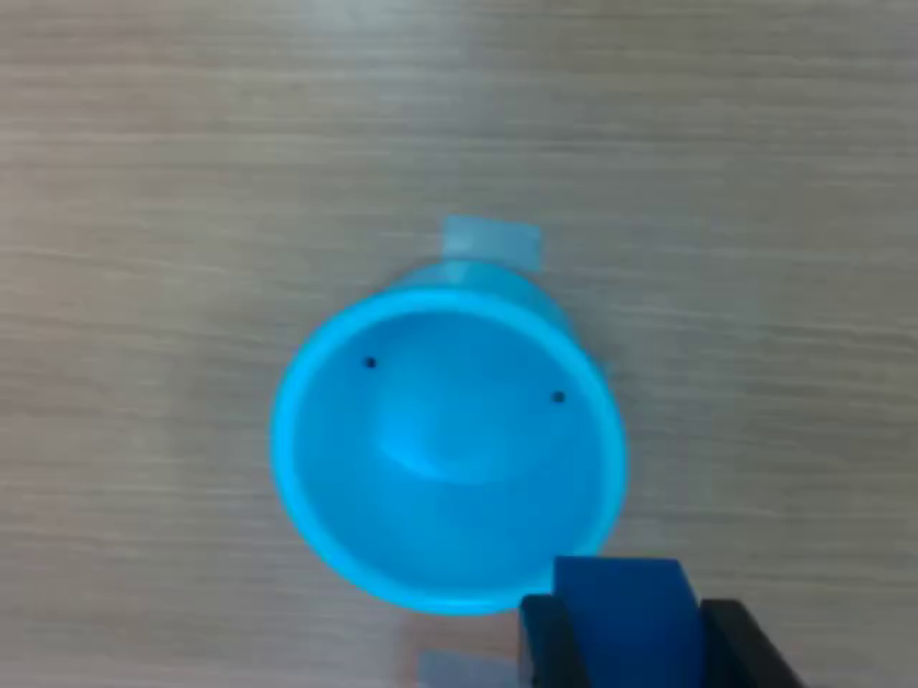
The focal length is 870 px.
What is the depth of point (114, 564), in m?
0.35
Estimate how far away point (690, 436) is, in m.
0.31
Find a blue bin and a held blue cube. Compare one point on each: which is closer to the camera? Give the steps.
Blue bin: pixel (448, 446), depth: about 31.5 cm
Held blue cube: pixel (627, 624), depth: about 15.8 cm
Comparison: 15.8 < 31.5
Closer: held blue cube
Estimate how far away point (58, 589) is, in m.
0.36
